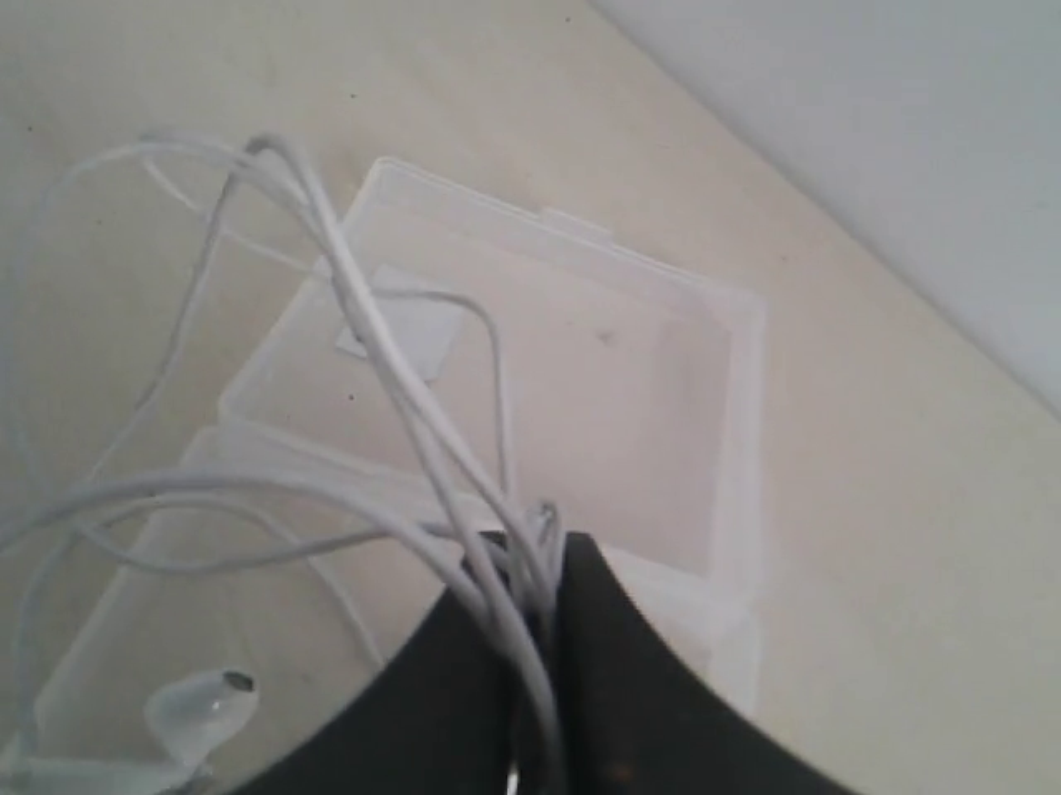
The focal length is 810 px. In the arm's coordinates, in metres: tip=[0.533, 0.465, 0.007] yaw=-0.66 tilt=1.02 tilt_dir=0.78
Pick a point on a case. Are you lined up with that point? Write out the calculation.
Case: at (663, 416)
Going straight down, the gripper lands at: (482, 678)
Offset right in the image ≈ 0.044 m
Offset up in the image ≈ 0.069 m
Image right, in the arm's axes = (cos(yaw), sin(yaw)) = (cos(-0.66), sin(-0.66)) = (0.790, -0.613)
Image up, in the arm's axes = (-sin(yaw), cos(yaw)) = (0.613, 0.790)
Move = offset right × image right + offset up × image up = 0.044 × (0.790, -0.613) + 0.069 × (0.613, 0.790) = (0.077, 0.028) m
New position = tip + move = (0.533, 0.465) + (0.077, 0.028) = (0.610, 0.493) m
Length of the move = √(0.077² + 0.028²) = 0.082 m
Lined up (within 0.02 m)? 0.082 ≥ 0.02, so no
